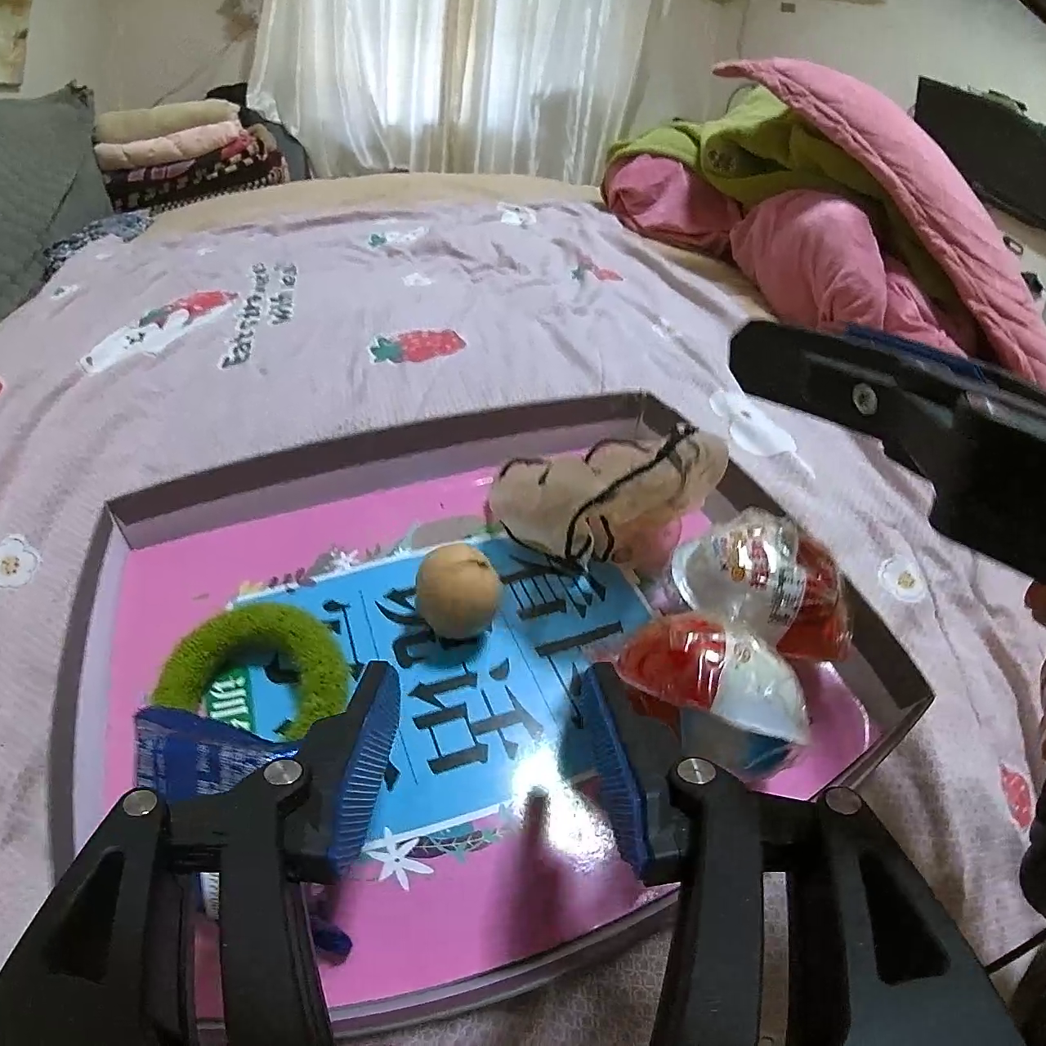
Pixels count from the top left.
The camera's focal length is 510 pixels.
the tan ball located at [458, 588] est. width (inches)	1.2
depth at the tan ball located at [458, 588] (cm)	16.9
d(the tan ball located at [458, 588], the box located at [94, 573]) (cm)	16.5
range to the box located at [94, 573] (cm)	17.1
